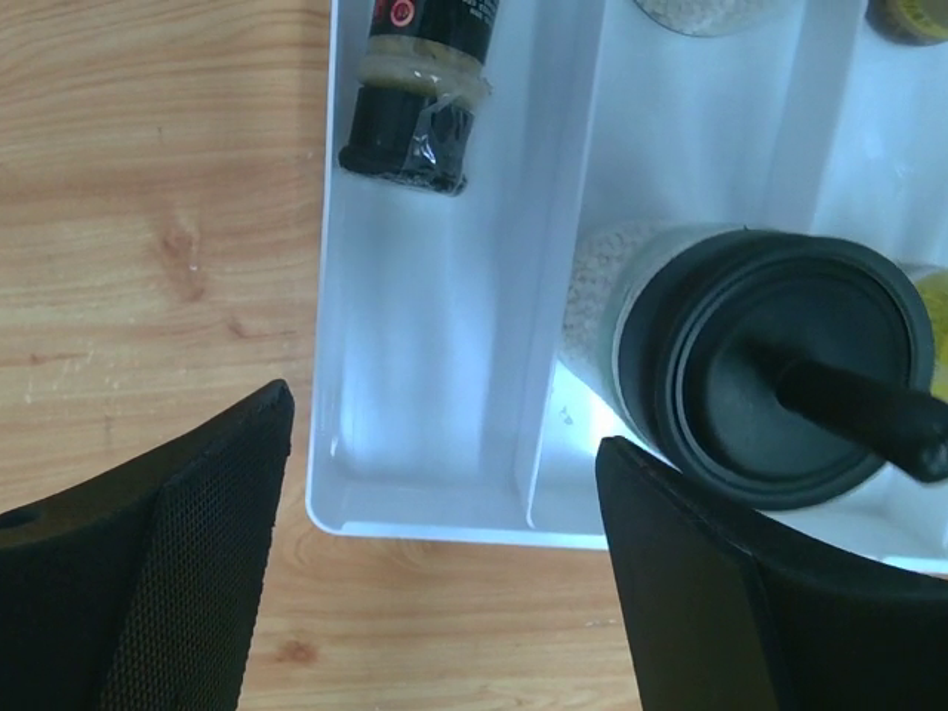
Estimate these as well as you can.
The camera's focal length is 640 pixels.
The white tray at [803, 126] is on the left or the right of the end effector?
right
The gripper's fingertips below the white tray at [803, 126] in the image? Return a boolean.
true
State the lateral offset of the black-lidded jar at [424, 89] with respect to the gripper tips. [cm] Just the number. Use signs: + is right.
-0.8
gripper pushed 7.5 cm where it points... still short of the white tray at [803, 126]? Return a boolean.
true
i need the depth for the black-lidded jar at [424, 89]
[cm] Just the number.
18.5
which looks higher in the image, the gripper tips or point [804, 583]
the gripper tips
